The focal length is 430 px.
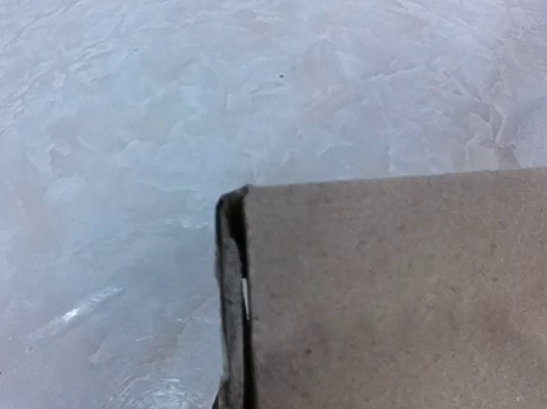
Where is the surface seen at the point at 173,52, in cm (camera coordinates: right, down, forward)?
(-5.5, -8.4, 22.3)

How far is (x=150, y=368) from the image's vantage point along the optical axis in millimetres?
132

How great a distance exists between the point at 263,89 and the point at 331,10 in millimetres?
86

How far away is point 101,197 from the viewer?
0.555 feet

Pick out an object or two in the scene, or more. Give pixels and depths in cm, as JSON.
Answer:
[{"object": "cardboard", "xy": [430, 326], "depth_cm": 4.6}]

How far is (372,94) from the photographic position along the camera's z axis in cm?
20.2

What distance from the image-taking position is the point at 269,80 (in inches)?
8.17

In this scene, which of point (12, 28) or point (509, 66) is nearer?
point (509, 66)

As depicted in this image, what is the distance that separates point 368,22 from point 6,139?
0.704 ft

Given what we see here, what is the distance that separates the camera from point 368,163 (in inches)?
7.05

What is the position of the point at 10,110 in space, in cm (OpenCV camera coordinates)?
(-14.4, -5.0, 20.1)

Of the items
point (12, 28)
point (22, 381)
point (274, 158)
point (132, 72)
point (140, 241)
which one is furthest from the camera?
point (12, 28)

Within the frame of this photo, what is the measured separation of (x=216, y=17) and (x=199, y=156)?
4.38 inches

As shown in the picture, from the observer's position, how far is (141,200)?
0.553 feet

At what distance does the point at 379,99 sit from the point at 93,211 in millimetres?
141

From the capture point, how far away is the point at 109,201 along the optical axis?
16.8cm

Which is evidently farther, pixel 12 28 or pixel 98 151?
pixel 12 28

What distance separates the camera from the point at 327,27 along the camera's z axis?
23.5cm
